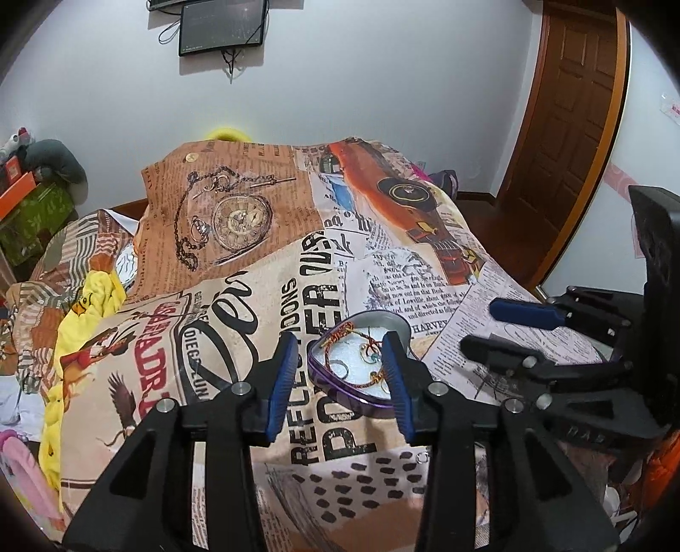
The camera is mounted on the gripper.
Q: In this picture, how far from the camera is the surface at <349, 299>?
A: 11.8 inches.
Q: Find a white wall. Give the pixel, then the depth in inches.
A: <382, 85>, 45.7 inches
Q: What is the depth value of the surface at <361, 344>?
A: 9.3 inches.
